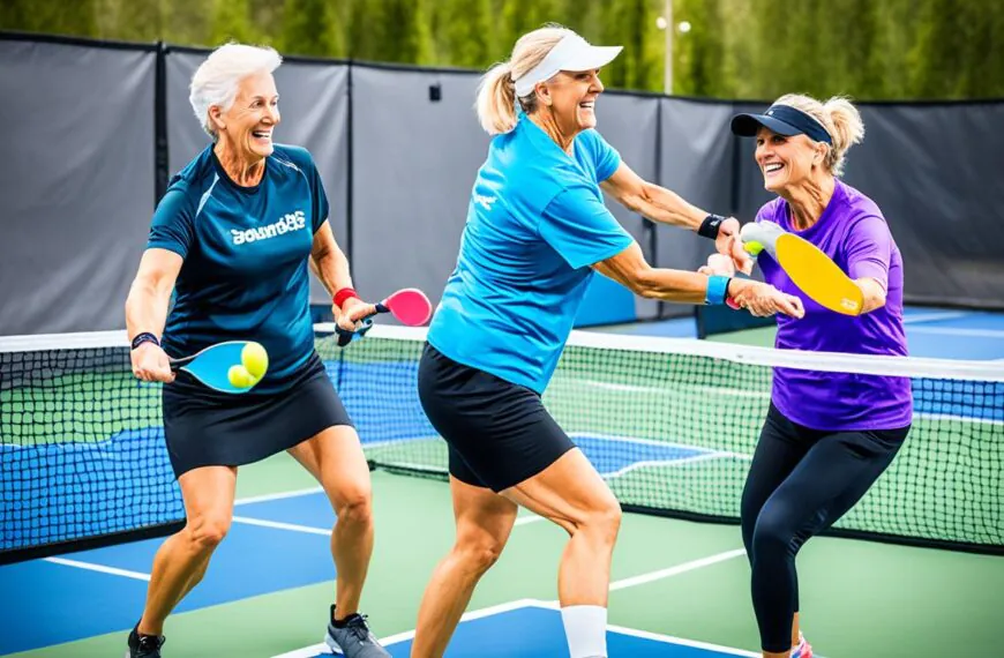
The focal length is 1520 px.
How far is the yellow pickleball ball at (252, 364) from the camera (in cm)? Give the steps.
Edges: (256, 342), (256, 382)
True size ≈ 11.3 cm
Apparent size = 382 − 342 = 40 px
Distance = focal length × true size ÷ apparent size = 1520 × 11.3 ÷ 40 = 429.4 cm
